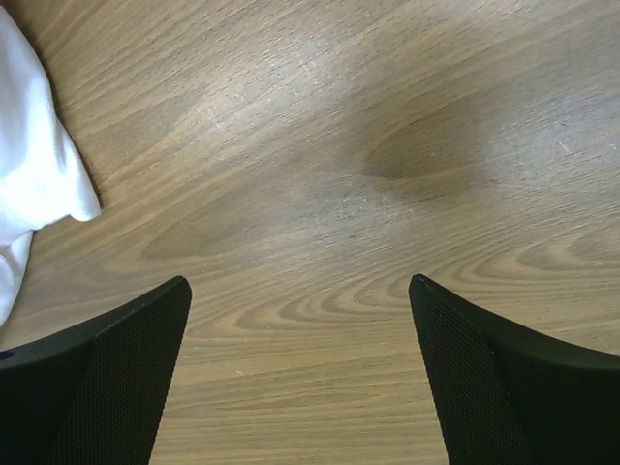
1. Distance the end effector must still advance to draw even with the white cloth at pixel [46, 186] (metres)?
0.083 metres
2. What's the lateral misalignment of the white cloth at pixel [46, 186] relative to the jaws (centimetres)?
left: 14.9 centimetres
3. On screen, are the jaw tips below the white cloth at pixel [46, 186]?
yes
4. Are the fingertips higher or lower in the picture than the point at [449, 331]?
higher
